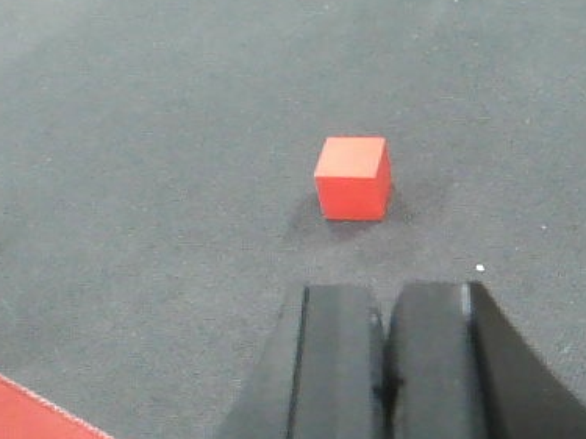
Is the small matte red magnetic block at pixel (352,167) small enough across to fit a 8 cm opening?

Yes.

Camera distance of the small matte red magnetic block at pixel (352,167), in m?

0.429

